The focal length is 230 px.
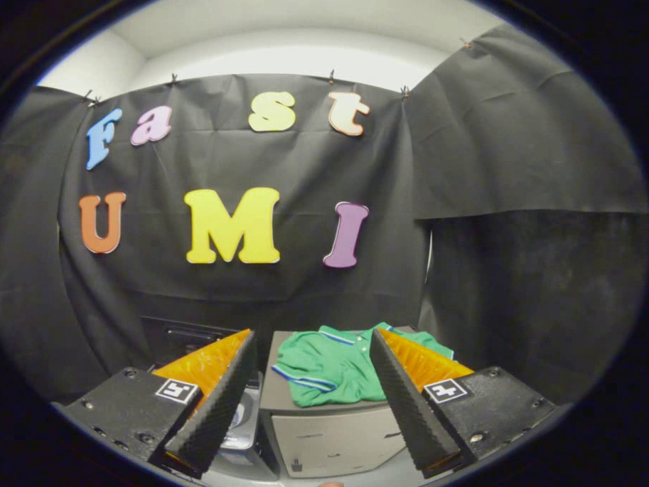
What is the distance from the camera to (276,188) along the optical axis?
828mm

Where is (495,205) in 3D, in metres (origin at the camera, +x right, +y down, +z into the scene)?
(0.446, -0.113, 0.464)

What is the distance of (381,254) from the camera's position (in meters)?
0.921

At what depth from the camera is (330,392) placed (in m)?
0.301

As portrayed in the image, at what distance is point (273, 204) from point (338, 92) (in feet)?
2.312

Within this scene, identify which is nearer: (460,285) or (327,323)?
(460,285)

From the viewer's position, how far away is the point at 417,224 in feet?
2.852

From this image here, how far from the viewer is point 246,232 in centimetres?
81.2

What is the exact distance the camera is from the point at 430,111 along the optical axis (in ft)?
2.309

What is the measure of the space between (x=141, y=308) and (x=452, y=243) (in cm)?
136.4

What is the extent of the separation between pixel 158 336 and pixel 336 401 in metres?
0.552

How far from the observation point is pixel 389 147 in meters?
0.903

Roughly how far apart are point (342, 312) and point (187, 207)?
80.9cm

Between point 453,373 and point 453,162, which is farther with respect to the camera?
point 453,162

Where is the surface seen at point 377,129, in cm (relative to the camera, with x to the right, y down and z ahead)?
(24.6, -59.4, 89.5)

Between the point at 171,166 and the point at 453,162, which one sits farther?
the point at 171,166

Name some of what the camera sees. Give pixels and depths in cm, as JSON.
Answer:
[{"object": "green shirt", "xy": [330, 369], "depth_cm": 36.9}]

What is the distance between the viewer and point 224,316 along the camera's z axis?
843mm
